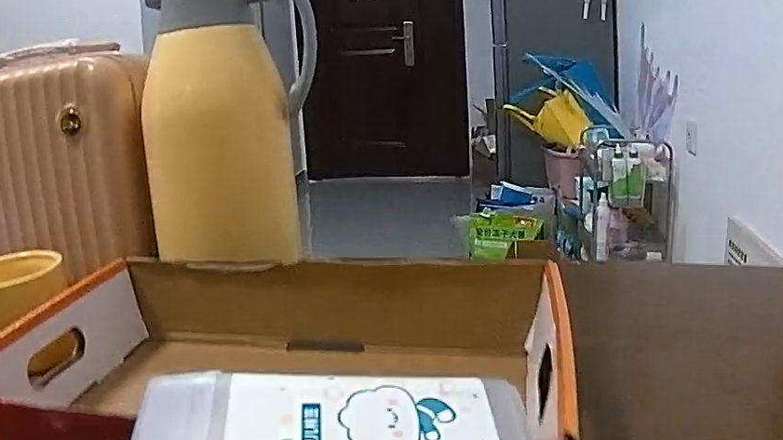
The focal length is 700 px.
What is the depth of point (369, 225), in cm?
391.2
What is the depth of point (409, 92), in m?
4.623
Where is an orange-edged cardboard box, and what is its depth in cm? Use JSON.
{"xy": [140, 320], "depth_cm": 54.3}
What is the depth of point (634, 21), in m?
2.336
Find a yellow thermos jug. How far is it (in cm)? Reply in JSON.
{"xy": [217, 106], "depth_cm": 57.8}
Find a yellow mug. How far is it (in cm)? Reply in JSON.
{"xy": [0, 290], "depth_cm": 48.1}
